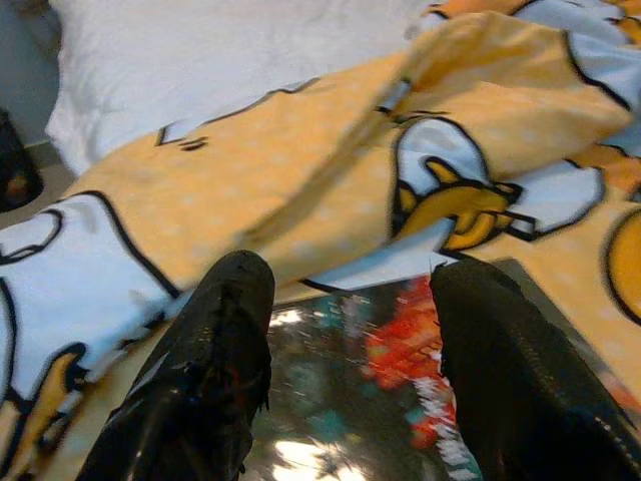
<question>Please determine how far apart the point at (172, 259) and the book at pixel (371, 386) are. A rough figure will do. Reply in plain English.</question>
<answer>The distance from the point at (172, 259) to the book at pixel (371, 386) is 13 cm.</answer>
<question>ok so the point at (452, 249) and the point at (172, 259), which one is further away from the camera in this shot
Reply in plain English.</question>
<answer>Of the point at (452, 249) and the point at (172, 259), the one farther from the camera is the point at (452, 249).</answer>
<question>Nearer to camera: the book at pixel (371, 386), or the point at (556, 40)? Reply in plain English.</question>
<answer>When the book at pixel (371, 386) and the point at (556, 40) are compared by distance to the camera, the closer is the book at pixel (371, 386).</answer>
